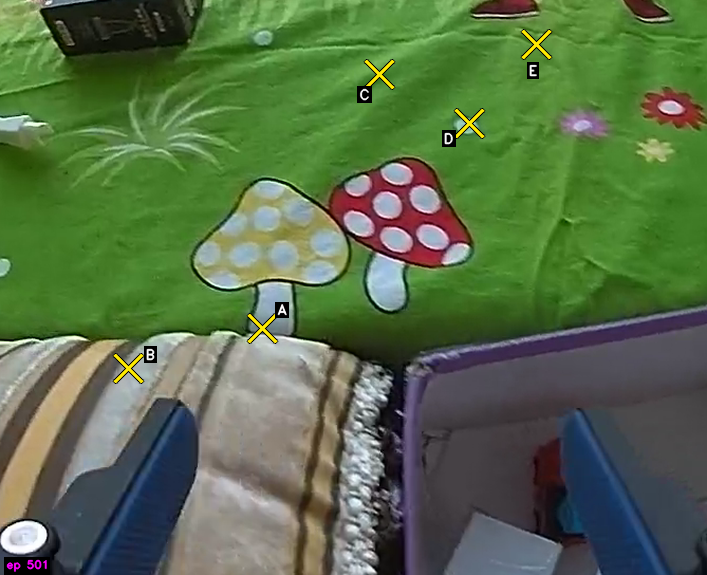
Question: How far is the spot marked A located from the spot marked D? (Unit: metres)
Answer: approx 0.134 meters

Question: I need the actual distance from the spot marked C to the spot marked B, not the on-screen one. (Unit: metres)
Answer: roughly 0.187 meters

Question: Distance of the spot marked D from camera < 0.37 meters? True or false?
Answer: True.

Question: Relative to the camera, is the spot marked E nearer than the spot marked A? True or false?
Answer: False.

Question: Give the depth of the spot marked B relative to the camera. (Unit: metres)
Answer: About 0.204 meters.

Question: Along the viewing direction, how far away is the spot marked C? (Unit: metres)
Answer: Looks like 0.306 meters.

